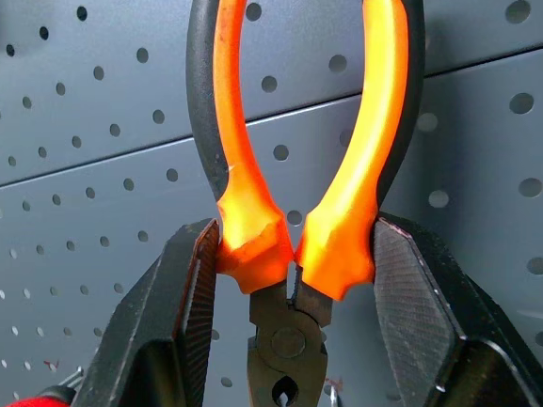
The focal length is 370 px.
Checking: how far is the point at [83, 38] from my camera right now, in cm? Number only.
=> 17.0
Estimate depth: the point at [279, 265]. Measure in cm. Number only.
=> 8.8
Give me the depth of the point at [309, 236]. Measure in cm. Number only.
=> 8.9
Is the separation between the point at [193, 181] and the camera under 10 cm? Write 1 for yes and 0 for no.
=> 0
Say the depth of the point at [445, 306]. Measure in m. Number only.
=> 0.063
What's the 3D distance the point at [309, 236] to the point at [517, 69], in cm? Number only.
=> 9.1
